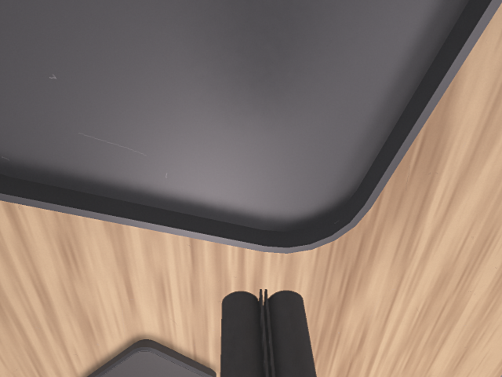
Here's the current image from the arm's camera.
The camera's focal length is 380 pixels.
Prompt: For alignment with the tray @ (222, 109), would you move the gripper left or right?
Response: Confirmed: left.

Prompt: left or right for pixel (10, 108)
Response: Left.

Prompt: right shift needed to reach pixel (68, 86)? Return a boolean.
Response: False

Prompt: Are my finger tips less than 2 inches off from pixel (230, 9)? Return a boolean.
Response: False

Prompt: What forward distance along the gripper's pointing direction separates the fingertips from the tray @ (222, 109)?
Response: 7 centimeters from the fingertips.

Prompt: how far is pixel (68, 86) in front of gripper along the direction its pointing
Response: Around 7 centimeters to go.

